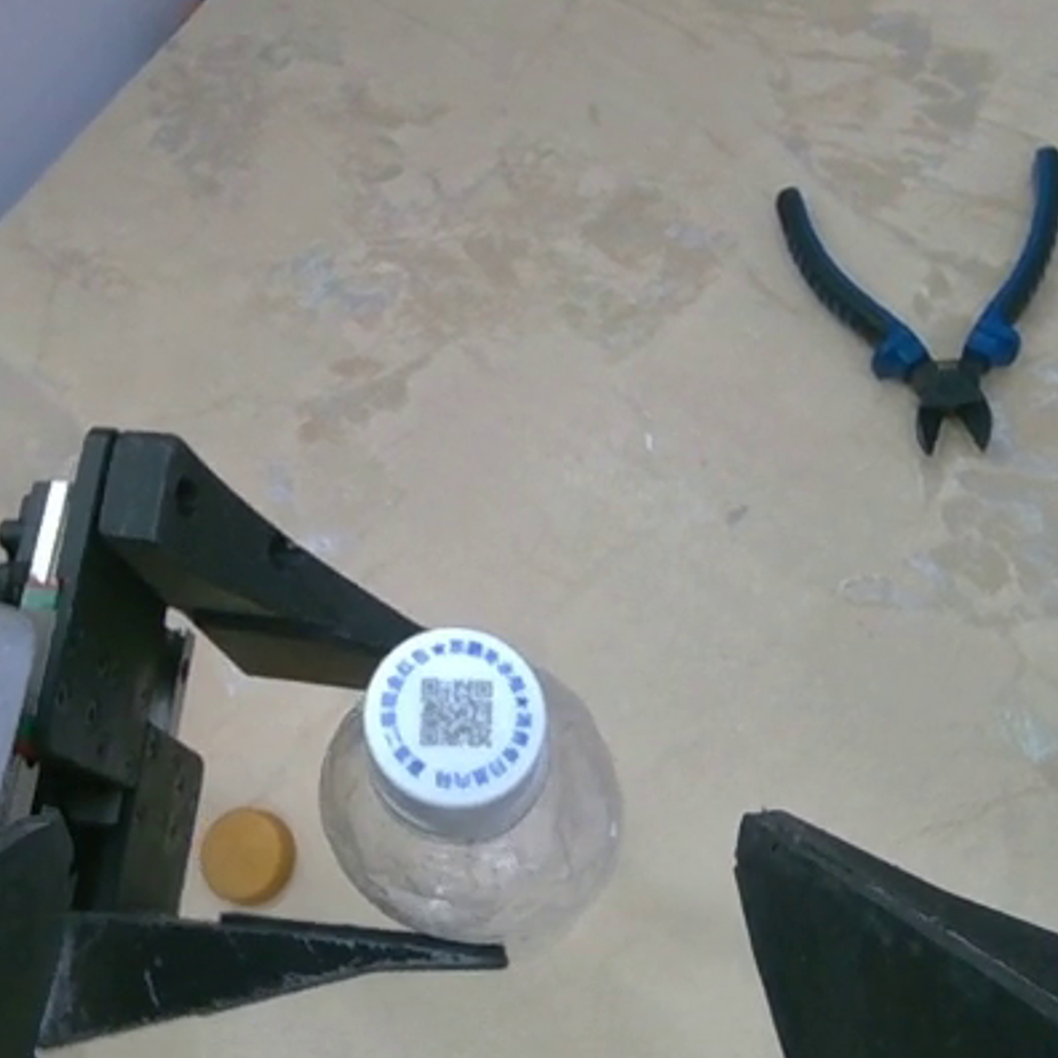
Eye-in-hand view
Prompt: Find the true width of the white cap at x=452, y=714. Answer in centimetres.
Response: 3

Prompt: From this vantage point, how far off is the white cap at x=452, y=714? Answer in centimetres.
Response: 18

